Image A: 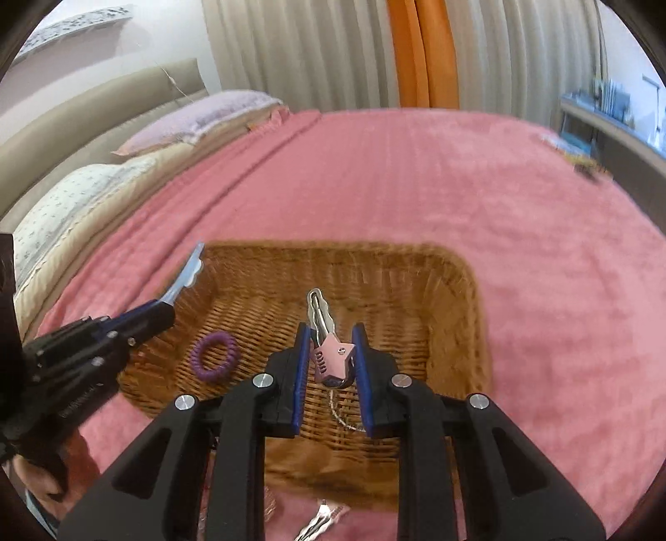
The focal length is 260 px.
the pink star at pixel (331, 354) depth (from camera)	4 inches
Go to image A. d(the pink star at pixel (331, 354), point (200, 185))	24 inches
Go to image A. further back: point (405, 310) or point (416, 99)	point (416, 99)
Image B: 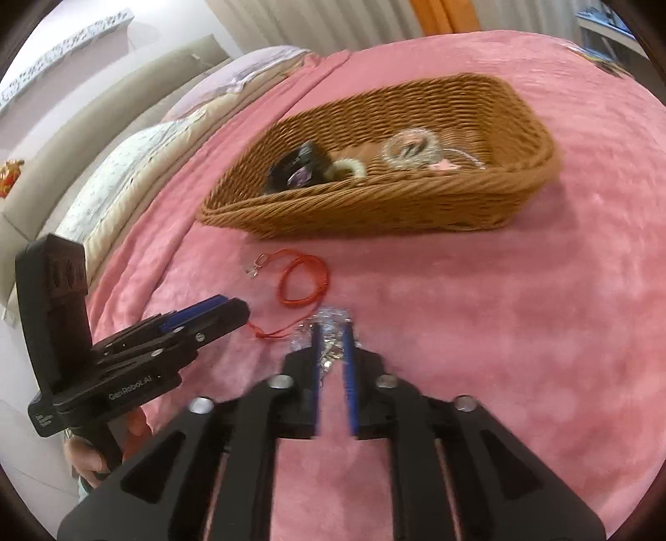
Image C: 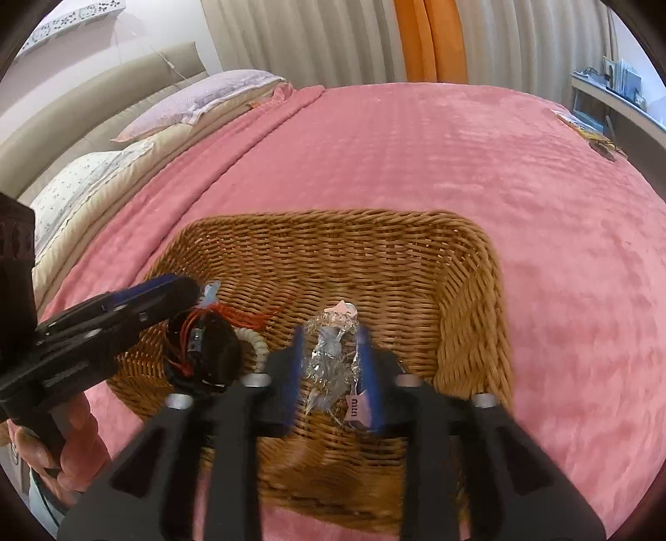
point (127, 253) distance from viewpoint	13 inches
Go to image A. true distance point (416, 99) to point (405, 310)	69 inches
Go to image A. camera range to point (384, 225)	13 inches
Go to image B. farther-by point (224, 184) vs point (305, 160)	2 inches
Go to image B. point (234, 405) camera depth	3 inches
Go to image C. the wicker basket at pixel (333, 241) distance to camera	8 inches
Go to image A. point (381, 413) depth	3 inches
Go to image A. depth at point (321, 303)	5 inches
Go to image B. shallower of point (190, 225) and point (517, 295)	point (517, 295)
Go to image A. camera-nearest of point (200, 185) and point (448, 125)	point (200, 185)
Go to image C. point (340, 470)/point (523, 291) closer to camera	point (340, 470)
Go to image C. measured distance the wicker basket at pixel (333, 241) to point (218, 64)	87 inches
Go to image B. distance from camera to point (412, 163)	7 inches
